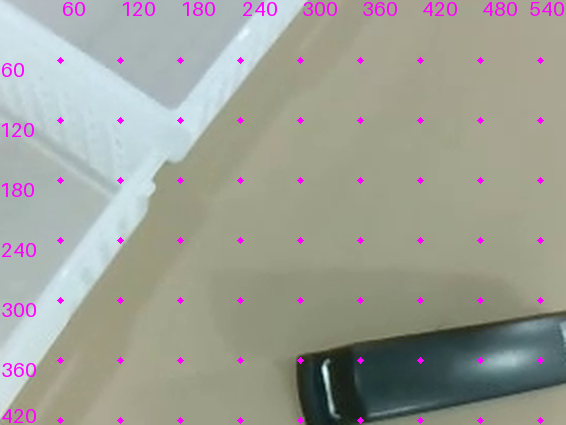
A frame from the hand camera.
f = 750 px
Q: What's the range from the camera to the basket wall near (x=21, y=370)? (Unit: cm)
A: 23.3
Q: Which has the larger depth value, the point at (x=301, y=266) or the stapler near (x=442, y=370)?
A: point at (x=301, y=266)
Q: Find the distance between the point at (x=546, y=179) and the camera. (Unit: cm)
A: 34.4
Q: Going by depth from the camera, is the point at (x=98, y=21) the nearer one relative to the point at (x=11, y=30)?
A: no
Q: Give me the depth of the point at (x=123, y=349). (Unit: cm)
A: 30.2
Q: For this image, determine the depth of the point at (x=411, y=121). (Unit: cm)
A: 34.4
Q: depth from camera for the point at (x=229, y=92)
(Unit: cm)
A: 31.7
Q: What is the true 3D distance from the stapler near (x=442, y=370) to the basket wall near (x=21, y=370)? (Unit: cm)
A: 14.6
